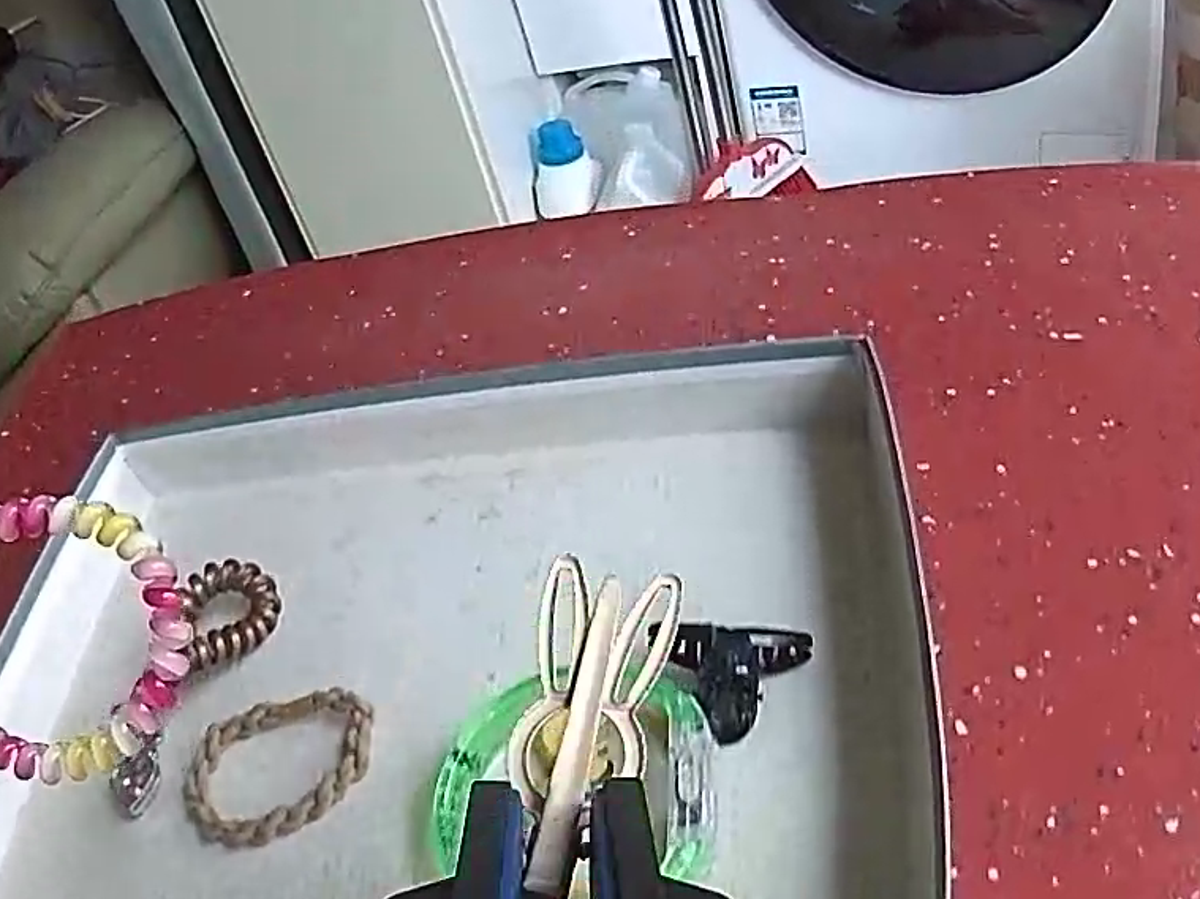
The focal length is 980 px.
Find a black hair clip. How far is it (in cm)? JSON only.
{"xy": [726, 662], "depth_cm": 24.4}
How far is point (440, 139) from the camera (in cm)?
101.2
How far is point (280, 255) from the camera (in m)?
1.18
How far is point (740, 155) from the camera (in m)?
1.06
